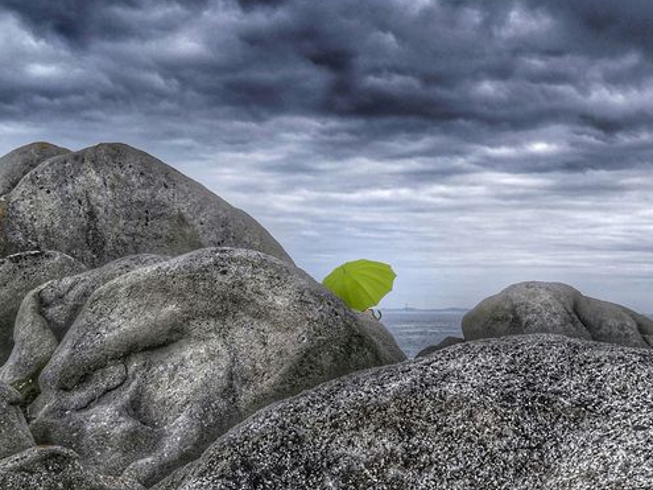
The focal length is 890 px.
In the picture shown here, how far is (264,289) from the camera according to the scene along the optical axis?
1851 cm

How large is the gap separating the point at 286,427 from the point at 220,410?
17.4 ft

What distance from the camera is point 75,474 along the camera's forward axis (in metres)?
13.8

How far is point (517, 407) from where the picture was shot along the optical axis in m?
11.5

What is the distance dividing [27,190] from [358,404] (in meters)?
18.4

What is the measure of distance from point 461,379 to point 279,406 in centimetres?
263

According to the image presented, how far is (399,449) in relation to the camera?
1132 cm

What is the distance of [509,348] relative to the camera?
12.7 m

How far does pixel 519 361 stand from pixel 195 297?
834 cm

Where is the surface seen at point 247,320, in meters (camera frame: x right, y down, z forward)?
(-1.62, 1.54, 18.24)

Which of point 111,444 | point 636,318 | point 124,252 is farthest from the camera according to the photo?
point 636,318

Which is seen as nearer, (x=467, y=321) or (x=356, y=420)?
(x=356, y=420)

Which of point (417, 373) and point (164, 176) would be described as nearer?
point (417, 373)

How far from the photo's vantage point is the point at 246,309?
18.4m

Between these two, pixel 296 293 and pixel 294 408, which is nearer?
pixel 294 408

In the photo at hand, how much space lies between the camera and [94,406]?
59.3 feet

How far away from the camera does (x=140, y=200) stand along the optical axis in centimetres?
2718

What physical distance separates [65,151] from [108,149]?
2214 millimetres

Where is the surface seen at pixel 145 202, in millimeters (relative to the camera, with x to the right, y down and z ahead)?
(-5537, -1298, 27195)

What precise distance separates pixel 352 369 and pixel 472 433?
6.75 m

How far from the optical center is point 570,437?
10.9 metres

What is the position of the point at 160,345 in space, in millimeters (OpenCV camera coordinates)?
(-3431, 2066, 18429)

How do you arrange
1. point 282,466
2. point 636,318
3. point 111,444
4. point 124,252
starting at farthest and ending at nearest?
point 636,318 → point 124,252 → point 111,444 → point 282,466
